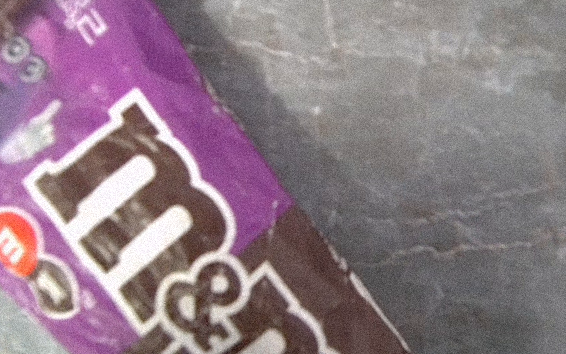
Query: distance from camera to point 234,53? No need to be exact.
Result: 0.09 m
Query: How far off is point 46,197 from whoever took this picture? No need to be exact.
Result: 0.08 m
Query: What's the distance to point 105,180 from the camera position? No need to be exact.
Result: 0.08 m
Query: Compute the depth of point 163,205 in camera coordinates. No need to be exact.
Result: 0.08 m
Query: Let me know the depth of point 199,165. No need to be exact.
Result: 0.08 m
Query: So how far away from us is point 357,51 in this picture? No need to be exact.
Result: 0.08 m
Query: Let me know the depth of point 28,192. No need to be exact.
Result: 0.08 m
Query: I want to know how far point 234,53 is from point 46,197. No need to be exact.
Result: 0.04 m
